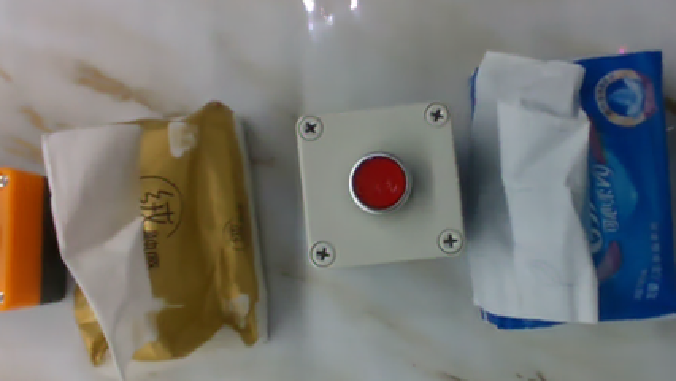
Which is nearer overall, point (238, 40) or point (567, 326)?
point (567, 326)

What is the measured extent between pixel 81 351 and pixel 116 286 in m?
0.11

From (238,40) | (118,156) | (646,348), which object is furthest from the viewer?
(238,40)

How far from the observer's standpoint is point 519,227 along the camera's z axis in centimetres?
35.3

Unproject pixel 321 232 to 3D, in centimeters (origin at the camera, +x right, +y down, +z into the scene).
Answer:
(-0.8, 2.0, 33.4)

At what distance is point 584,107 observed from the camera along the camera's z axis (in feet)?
1.17

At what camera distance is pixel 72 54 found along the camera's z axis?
1.445 ft

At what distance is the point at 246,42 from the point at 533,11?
0.557 feet

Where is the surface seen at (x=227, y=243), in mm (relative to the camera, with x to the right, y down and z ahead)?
(-58, 28, 383)

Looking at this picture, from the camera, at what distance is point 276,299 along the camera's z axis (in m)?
0.42

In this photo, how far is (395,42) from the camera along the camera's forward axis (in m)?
0.42

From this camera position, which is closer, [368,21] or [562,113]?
[562,113]

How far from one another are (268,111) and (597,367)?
0.24m

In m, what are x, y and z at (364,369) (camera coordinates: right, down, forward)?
(0.015, 0.103, 0.408)

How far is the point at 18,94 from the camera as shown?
441mm

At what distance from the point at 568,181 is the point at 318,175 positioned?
0.395 ft

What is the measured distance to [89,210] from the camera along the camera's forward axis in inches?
13.67

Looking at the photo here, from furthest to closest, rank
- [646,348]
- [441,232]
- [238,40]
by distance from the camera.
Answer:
[238,40], [646,348], [441,232]

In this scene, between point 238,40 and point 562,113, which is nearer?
point 562,113

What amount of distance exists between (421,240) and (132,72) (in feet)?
0.70

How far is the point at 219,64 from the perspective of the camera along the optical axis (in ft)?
1.42

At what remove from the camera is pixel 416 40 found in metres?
0.42

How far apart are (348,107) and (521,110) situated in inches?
4.36
